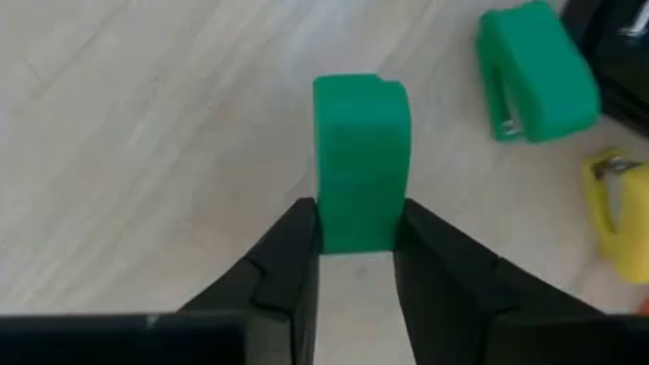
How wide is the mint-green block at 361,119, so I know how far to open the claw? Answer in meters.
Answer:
0.018
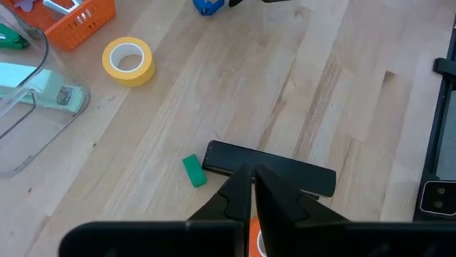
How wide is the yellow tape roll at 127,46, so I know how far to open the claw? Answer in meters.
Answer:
0.066
